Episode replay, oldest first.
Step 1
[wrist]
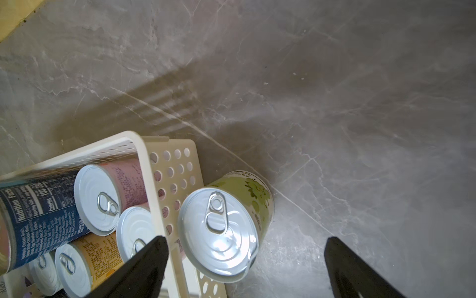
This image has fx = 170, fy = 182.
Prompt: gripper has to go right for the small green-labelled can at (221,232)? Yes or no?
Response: No.

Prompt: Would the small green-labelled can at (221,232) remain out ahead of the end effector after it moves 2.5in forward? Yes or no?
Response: No.

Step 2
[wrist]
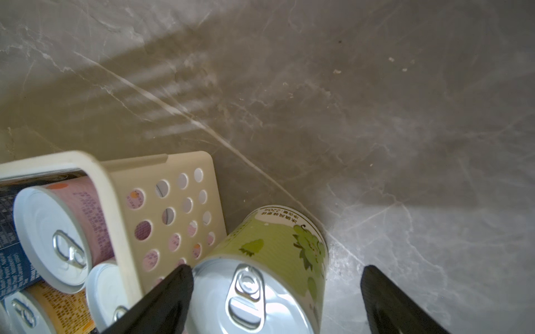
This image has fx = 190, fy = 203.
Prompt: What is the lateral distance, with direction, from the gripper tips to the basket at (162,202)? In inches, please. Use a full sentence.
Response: The sideways correction needed to align the end effector with the basket at (162,202) is 2.2in to the left.

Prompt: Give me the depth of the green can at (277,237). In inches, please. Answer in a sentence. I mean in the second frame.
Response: The distance from the camera to the green can at (277,237) comes out to 4.1in.

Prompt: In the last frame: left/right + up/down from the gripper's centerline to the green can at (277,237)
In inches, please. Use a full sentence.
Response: Getting the TCP in line with the green can at (277,237) takes 0.1in to the right and 0.4in up.

